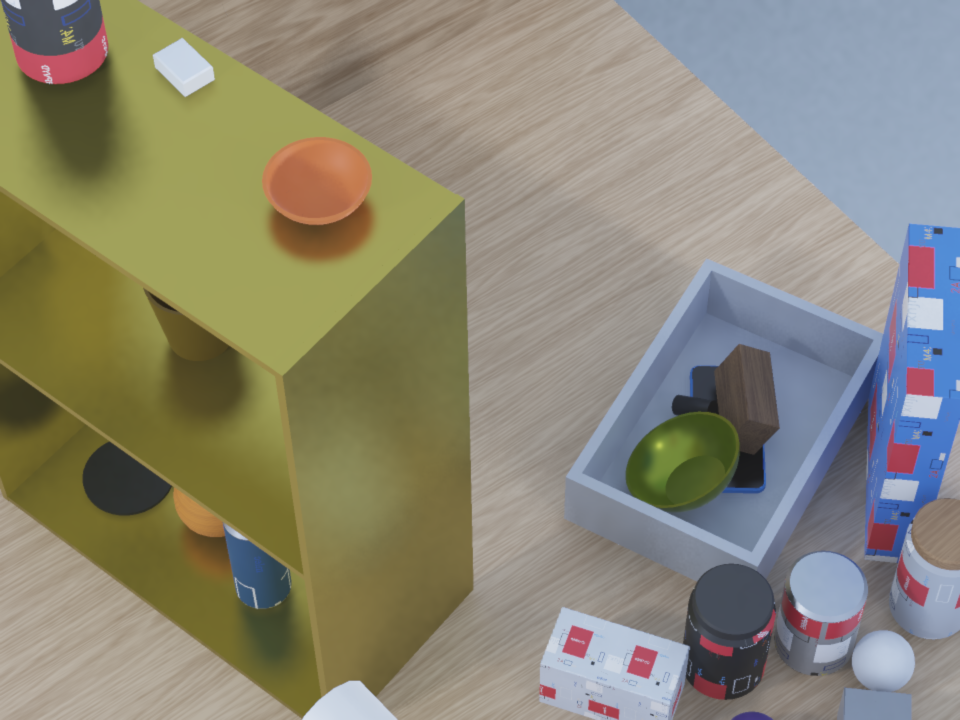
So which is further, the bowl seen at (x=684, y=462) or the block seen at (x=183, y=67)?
bowl
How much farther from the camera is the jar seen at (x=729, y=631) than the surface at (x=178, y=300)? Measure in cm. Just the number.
35
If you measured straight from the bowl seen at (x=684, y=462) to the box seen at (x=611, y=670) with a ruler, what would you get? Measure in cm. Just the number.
28
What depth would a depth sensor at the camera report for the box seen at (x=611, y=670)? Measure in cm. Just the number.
201
